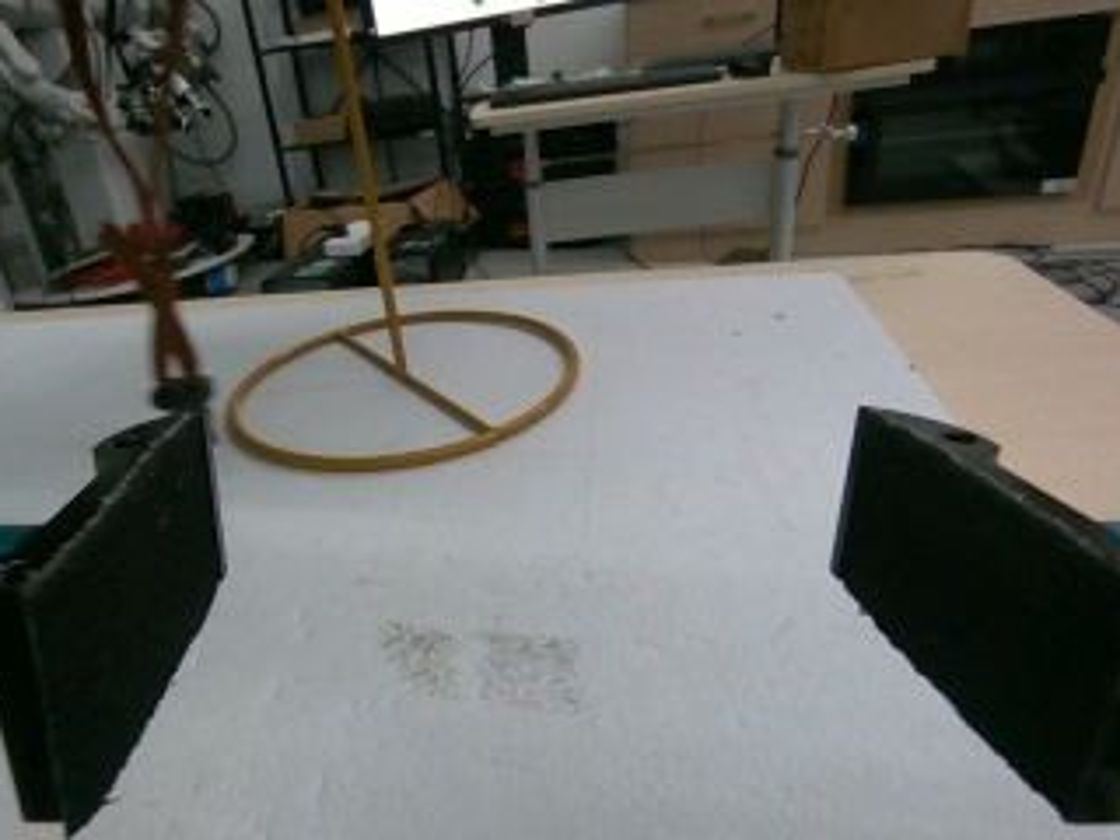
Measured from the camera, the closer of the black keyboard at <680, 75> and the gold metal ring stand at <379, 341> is the gold metal ring stand.
